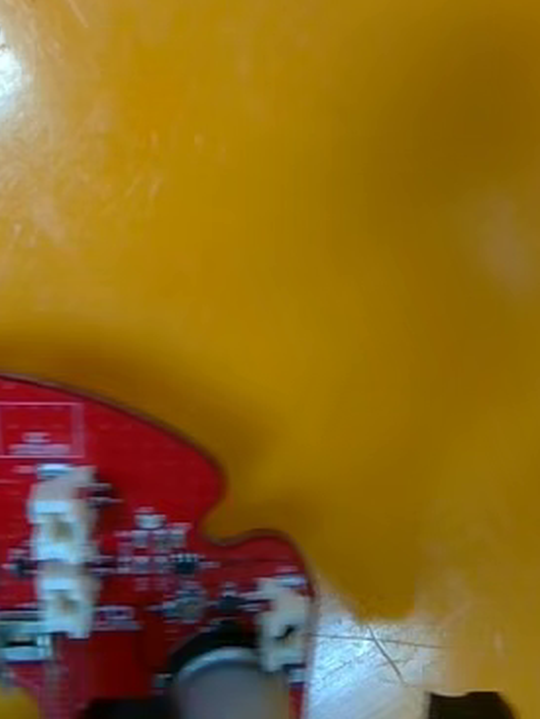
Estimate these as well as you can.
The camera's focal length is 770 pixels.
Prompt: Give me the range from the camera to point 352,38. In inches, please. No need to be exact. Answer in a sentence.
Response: The distance between the lens and point 352,38 is 4 in.

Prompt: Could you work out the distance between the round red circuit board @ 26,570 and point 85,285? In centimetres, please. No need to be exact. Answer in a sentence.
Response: From the round red circuit board @ 26,570 to point 85,285 it is 4 cm.

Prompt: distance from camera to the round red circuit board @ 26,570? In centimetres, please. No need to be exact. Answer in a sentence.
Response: Measured from the camera, the round red circuit board @ 26,570 is 10 cm away.

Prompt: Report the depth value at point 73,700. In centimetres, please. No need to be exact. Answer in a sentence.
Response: In camera coordinates, point 73,700 has a depth of 11 cm.

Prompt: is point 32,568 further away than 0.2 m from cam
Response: Nope

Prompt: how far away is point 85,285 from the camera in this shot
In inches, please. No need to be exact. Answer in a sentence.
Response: Point 85,285 is at a depth of 4 in.

